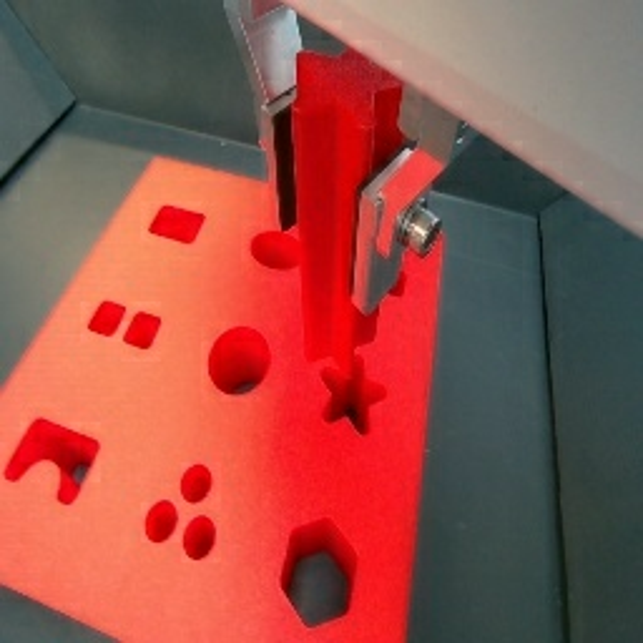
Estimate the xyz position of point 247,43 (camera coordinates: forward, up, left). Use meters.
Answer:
(0.125, 0.067, 0.022)

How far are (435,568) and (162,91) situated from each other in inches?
15.66

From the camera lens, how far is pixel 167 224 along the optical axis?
28.9cm

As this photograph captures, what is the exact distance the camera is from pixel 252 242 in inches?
10.63

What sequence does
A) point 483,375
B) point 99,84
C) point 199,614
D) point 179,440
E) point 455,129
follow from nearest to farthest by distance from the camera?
point 455,129, point 199,614, point 179,440, point 483,375, point 99,84

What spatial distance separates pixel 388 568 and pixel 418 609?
55mm

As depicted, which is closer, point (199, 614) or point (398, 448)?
point (199, 614)

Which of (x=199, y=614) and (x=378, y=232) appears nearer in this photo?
(x=378, y=232)

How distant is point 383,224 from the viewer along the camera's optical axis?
121 mm

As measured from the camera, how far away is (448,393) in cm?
27.5

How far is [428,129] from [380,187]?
20 millimetres

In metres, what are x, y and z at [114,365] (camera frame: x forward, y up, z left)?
(0.223, -0.019, 0.115)

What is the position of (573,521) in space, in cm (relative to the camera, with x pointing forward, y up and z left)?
(22.8, -8.8, -15.3)

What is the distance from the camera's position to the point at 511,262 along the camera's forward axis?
33.3 centimetres

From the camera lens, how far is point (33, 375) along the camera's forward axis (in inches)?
8.67

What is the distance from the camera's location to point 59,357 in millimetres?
225

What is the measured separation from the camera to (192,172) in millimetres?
304

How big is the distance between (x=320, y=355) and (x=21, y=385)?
170mm

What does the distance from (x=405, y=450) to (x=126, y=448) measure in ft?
0.474

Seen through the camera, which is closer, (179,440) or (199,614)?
(199,614)

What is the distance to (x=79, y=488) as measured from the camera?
205 mm

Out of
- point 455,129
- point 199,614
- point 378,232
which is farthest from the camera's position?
point 199,614

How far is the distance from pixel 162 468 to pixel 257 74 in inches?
5.79
